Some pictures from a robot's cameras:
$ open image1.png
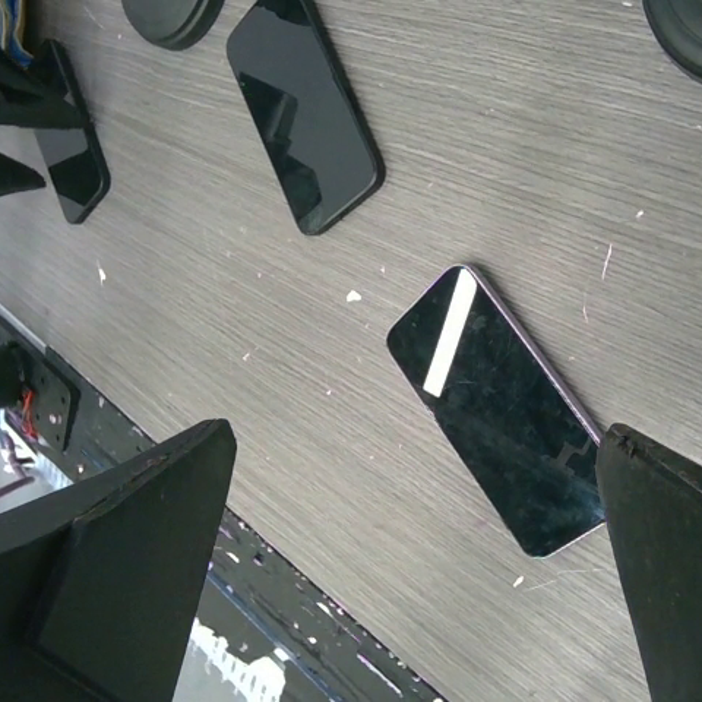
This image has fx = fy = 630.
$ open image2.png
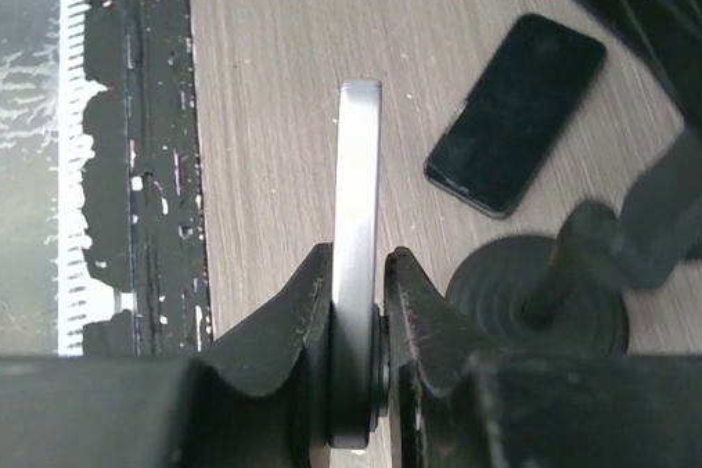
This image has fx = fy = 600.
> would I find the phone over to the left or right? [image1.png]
right
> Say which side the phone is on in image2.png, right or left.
right
